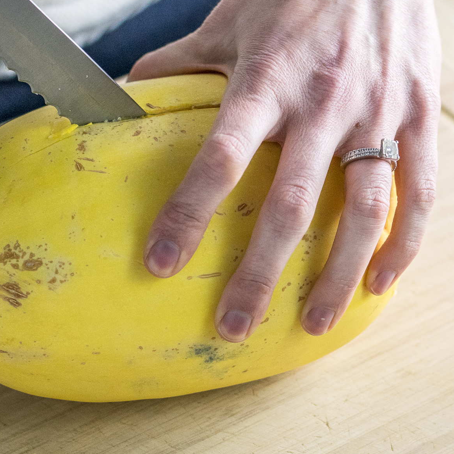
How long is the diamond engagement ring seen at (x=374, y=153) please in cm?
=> 2.4 cm.
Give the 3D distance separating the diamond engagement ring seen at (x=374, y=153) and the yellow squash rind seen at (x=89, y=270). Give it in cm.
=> 12.3 cm.
